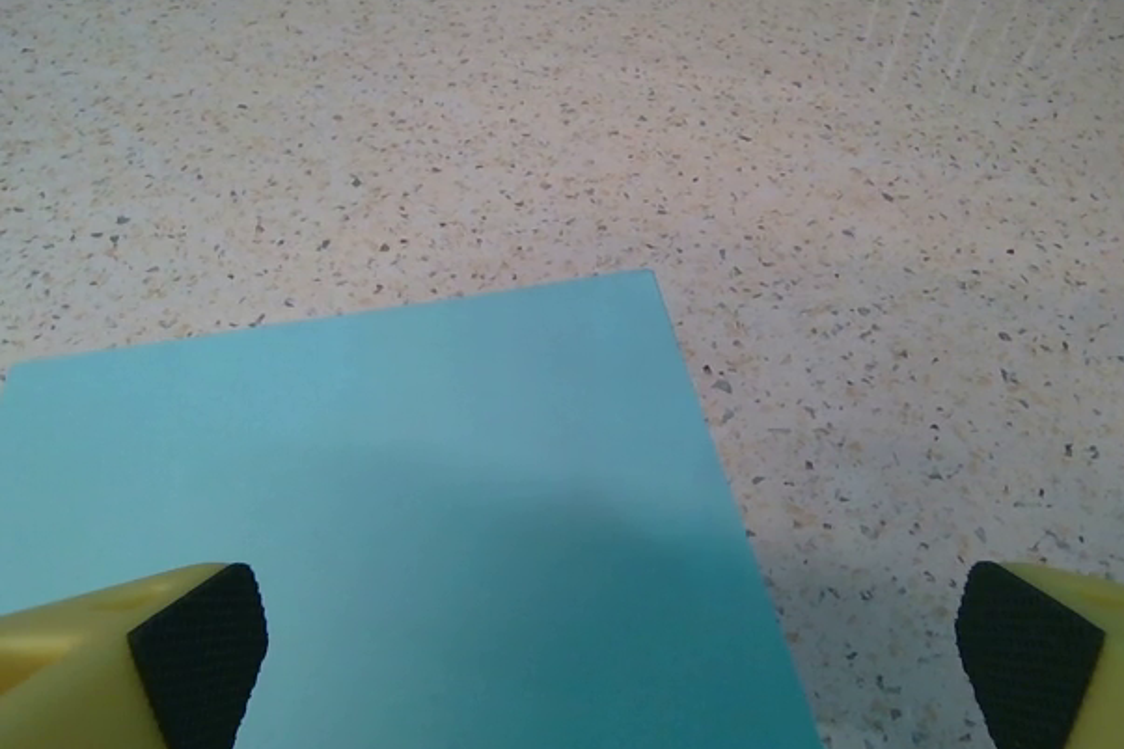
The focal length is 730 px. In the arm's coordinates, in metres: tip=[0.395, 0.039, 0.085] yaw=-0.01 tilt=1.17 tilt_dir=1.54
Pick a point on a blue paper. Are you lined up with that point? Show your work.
Blue paper: at (474, 500)
Going straight down, the gripper lands at: (596, 735)
Error right in the picture ~ -0.031 m
Error up in the picture ~ 0.054 m
Picture right, in the arm's axes = (cos(yaw), sin(yaw)) = (cos(-0.01), sin(-0.01)) = (1.000, -0.010)
Picture up, in the arm's axes = (-sin(yaw), cos(yaw)) = (0.010, 1.000)
Move = error right * picture right + error up * picture up = -0.031 * (1.000, -0.010) + 0.054 * (0.010, 1.000) = (-0.030, 0.054) m
Target = tip + move = (0.395, 0.039) + (-0.030, 0.054) = (0.365, 0.093) m
Length of the move = sqrt((-0.030)**2 + 0.054**2) = 0.062 m
Lined up (within 0.02 m)? 0.062 >= 0.02, so no
